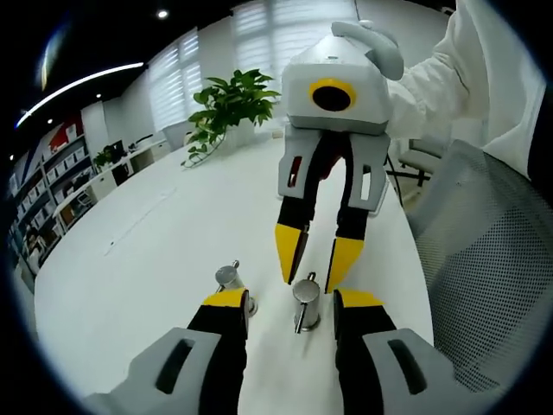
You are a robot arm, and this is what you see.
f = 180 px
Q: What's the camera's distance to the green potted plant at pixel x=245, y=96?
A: Roughly 0.623 m.
